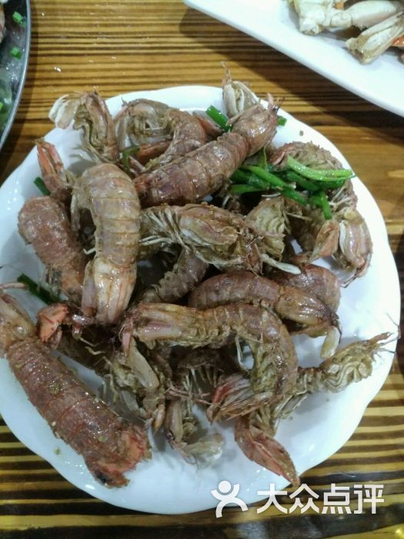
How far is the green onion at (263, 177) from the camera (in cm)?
29.8
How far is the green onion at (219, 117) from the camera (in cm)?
32.4
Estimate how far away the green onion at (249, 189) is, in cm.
30.1
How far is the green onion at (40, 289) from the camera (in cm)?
29.4
